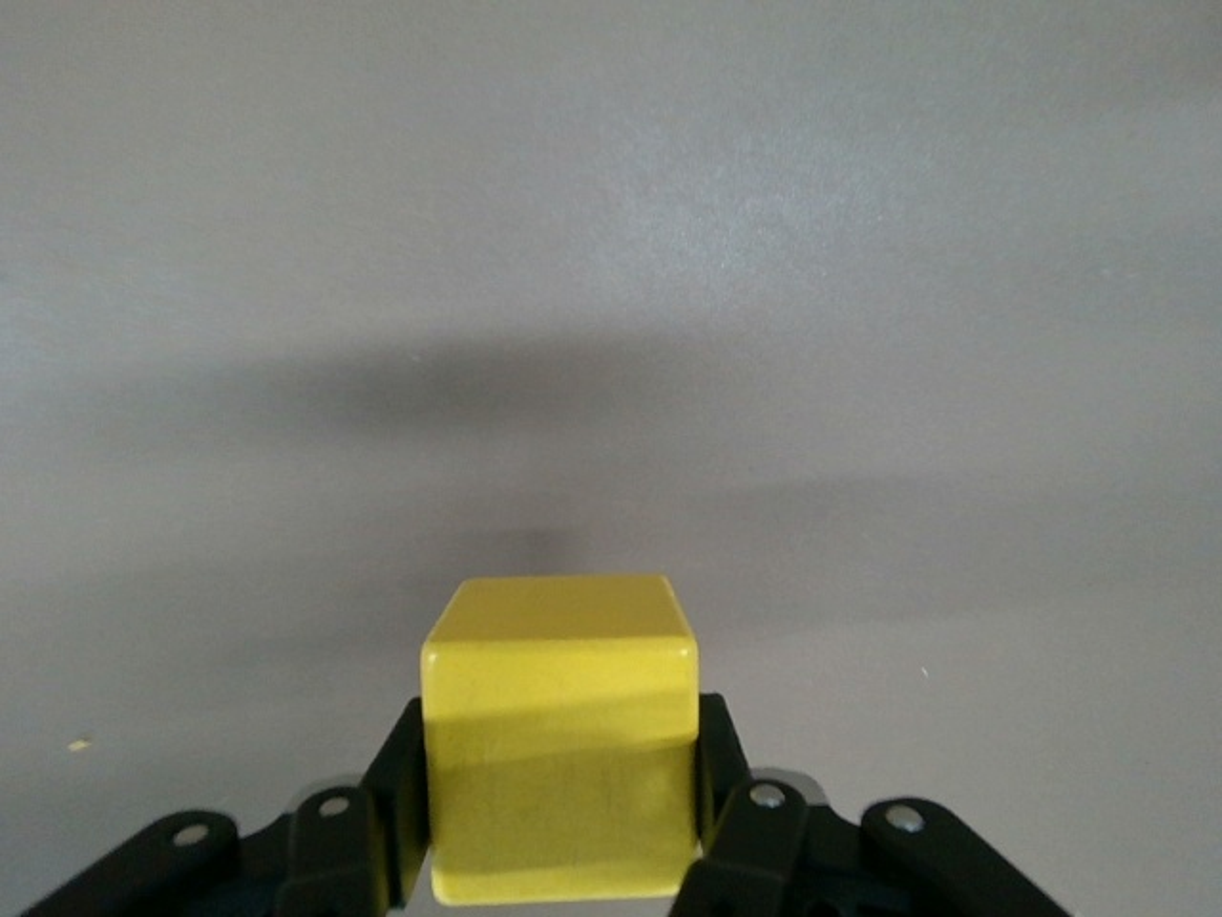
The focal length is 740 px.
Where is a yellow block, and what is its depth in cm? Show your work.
Position in the image: (558, 692)
Opposite edges: (427, 742), (696, 736)
Size in pixels = sqrt((696 - 427)**2 + (742 - 736)**2) = 269 px
Real size ~ 4.7 cm
Depth = focal length * real size / size in pixels = 740 * 4.7 / 269 = 12.9 cm
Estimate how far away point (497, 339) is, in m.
0.24
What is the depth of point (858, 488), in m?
0.25
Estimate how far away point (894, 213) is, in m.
0.23
